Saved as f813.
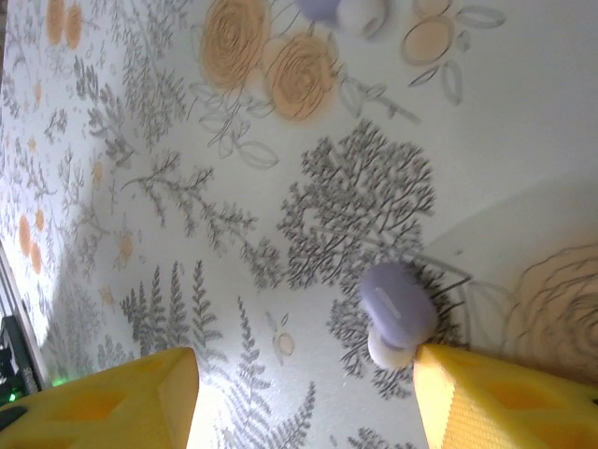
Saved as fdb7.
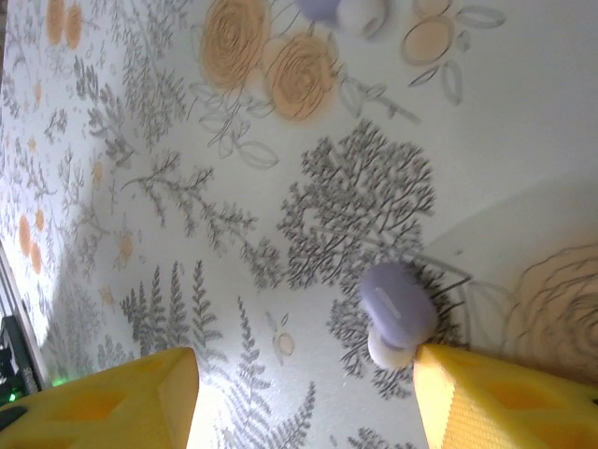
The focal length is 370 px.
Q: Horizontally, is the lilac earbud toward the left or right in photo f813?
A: right
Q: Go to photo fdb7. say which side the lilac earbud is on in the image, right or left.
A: right
